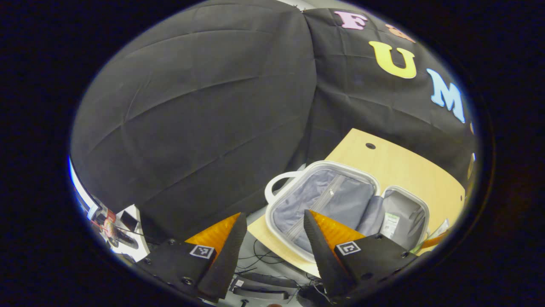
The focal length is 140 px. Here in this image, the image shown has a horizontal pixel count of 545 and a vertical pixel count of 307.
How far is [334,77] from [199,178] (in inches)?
52.33

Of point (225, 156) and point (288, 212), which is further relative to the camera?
point (225, 156)

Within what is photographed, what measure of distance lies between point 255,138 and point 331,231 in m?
0.805

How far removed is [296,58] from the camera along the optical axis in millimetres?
806

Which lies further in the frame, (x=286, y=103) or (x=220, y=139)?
(x=286, y=103)

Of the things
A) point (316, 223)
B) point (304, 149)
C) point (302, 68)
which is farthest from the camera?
point (304, 149)

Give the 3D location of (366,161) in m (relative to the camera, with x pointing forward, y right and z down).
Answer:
(0.515, 0.434, 0.029)

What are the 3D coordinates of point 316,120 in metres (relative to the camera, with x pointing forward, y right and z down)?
(1.253, 0.435, -0.401)

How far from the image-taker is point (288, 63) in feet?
2.550

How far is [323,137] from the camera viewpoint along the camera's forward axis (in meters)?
1.265

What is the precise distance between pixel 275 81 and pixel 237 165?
67.0cm

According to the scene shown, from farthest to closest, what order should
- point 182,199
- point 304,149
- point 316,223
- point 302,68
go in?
point 304,149 → point 302,68 → point 182,199 → point 316,223

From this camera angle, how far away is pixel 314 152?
1408 millimetres

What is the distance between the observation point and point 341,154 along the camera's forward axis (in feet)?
1.897

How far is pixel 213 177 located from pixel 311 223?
0.724 metres

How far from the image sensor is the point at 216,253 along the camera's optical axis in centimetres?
6.3

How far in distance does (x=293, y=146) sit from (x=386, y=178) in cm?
86.5

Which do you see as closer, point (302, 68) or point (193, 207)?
point (193, 207)

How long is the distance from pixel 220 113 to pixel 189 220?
30.60 inches

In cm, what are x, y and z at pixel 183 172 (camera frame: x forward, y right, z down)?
(58.5, -45.0, 9.6)

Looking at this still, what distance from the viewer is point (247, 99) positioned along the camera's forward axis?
0.698 m

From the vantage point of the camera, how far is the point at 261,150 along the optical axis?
937 mm

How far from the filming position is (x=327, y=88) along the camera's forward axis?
3.321ft
